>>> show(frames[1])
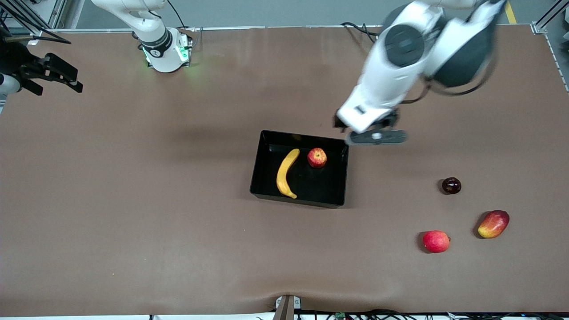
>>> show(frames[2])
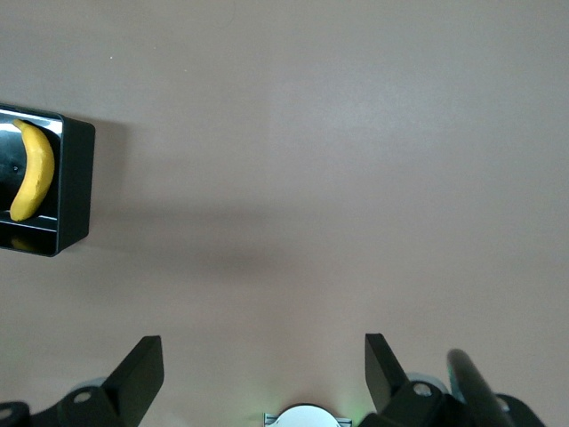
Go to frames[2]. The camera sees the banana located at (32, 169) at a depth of 58 cm.
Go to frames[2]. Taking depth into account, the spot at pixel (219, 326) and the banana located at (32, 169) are 44 cm apart.
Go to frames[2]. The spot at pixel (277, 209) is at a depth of 64 cm.
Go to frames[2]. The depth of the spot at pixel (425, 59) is 58 cm.
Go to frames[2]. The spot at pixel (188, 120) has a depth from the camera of 62 cm.
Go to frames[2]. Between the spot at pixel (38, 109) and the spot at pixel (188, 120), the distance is 26 cm.
